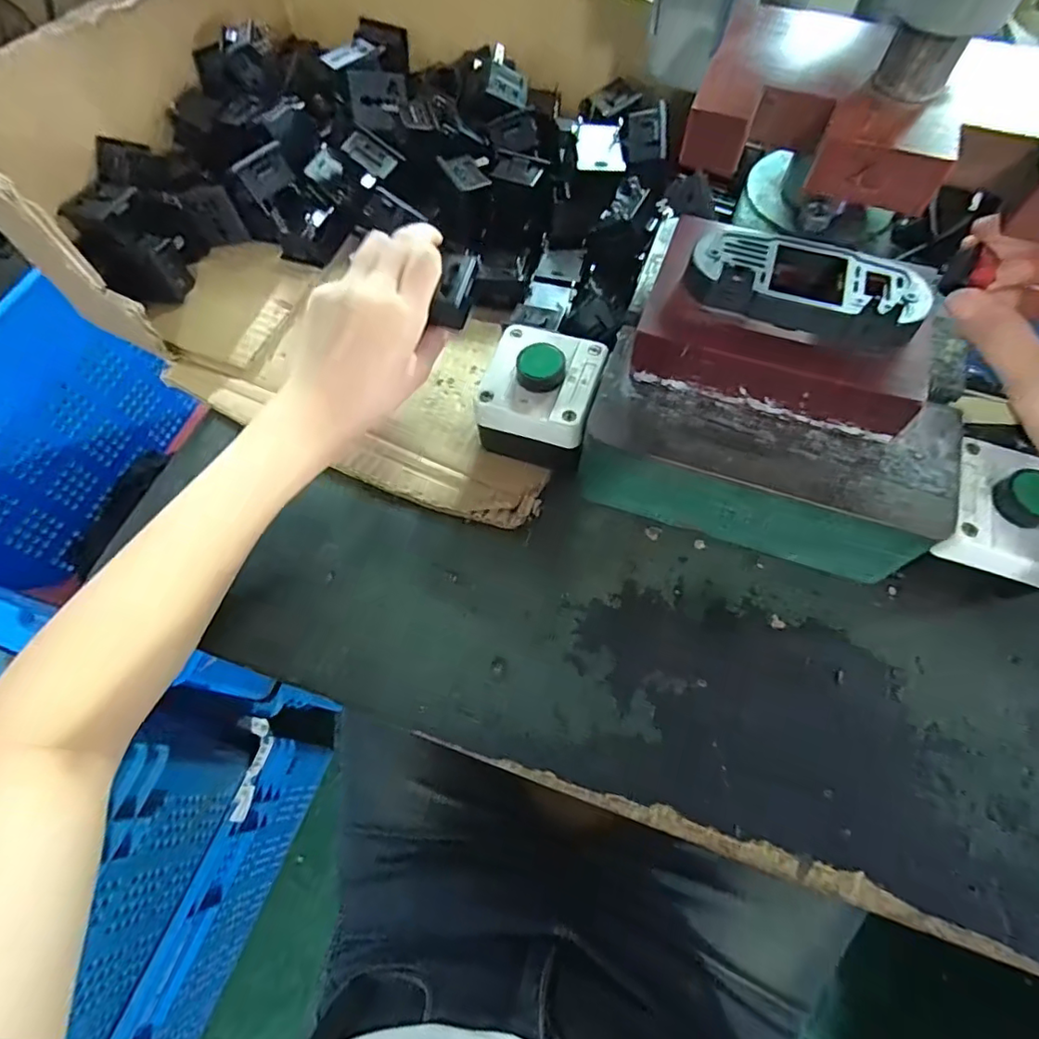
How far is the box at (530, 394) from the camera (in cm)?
35.4
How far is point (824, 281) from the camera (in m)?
0.275
